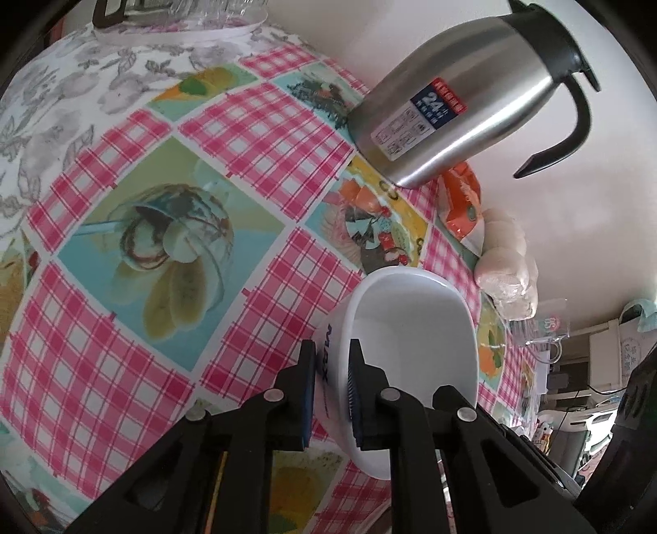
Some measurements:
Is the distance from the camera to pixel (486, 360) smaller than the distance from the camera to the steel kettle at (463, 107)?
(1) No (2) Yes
(1) No
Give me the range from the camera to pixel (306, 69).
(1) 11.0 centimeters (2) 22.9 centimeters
(2) 22.9 centimeters
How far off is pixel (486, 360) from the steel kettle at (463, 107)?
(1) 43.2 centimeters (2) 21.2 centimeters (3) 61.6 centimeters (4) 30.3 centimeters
(4) 30.3 centimeters
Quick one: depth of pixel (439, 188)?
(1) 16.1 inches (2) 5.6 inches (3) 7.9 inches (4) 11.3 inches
(4) 11.3 inches
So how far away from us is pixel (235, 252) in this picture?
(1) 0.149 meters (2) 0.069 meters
(1) 0.149 meters
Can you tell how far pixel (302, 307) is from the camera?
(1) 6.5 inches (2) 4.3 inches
(1) 6.5 inches
